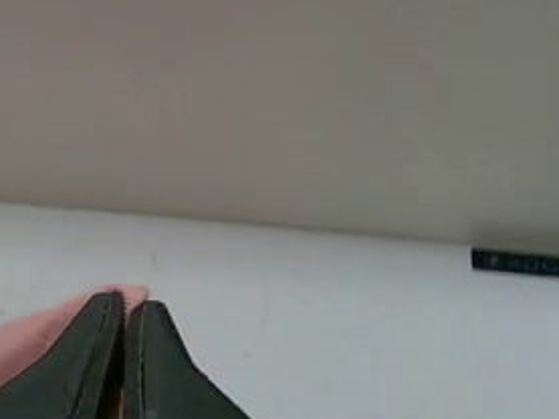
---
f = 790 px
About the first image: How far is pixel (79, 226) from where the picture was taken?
35.4 inches.
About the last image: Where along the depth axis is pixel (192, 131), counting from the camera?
32.0 inches.
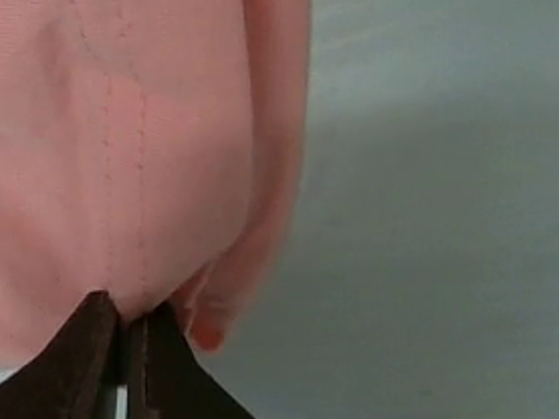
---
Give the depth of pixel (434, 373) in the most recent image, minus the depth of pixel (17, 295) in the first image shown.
-26.5 inches.
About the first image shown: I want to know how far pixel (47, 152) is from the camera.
33.4 inches.
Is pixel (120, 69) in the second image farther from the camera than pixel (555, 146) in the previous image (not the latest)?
No.
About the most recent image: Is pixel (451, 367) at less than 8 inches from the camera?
Yes.
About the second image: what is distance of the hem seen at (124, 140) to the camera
5.1 inches.
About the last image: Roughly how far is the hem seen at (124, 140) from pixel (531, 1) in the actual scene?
2.5 inches.
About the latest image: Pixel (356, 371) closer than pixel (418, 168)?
No.
